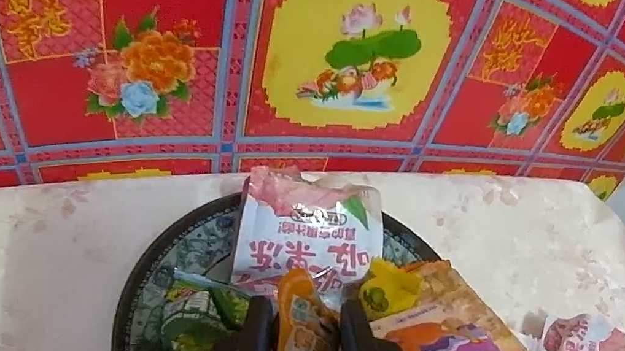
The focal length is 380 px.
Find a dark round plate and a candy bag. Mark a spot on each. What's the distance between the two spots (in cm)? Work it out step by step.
Dark round plate: at (200, 243), depth ≈ 18.6 cm
Candy bag: at (326, 232), depth ≈ 17.2 cm
Difference across the image ≈ 6.3 cm
Depth difference = 18.6 − 17.2 = 1.4 cm
Distance = √(difference across the image² + depth difference²) = √(6.3² + 1.4²) = 6.5 cm
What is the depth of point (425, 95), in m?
0.24
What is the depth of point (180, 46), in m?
0.18
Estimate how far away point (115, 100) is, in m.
0.20
